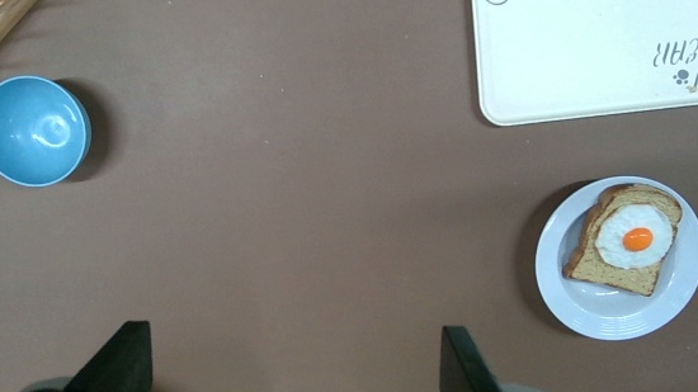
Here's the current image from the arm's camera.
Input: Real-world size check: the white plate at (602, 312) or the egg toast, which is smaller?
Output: the egg toast
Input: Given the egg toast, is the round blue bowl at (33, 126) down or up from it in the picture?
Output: up
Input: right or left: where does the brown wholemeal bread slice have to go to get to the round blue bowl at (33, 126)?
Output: left
